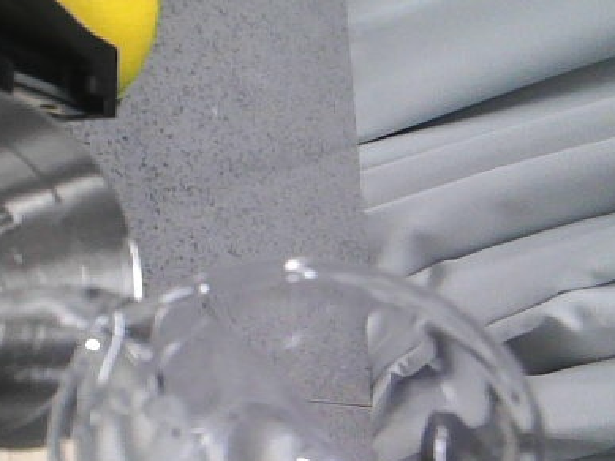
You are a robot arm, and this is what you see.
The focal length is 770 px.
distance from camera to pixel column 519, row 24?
22.2 inches
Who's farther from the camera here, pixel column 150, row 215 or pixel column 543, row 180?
Pixel column 543, row 180
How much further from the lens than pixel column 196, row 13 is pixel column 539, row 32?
4.8 inches
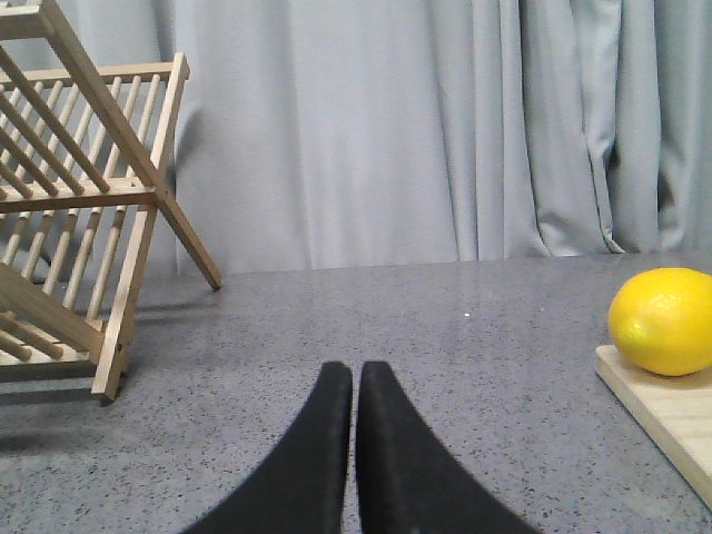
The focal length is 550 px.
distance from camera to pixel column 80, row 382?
17.3 inches
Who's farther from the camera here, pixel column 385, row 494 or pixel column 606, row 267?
Pixel column 606, row 267
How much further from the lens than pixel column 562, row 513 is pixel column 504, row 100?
15.7 inches
